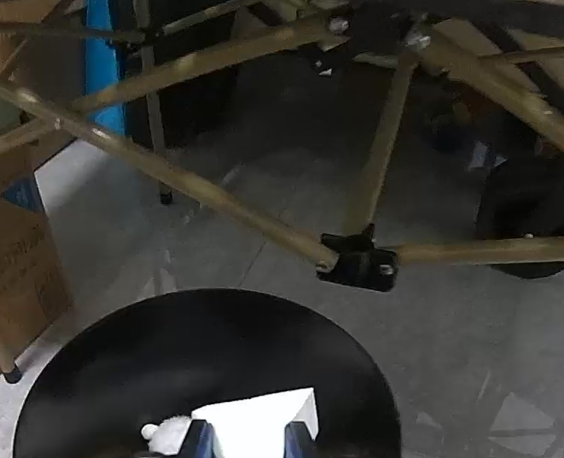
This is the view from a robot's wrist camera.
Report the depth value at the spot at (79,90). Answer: 111.2 cm, roughly.
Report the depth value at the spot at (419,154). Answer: 111.0 cm, roughly.
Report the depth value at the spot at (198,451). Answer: 11.4 cm, roughly.
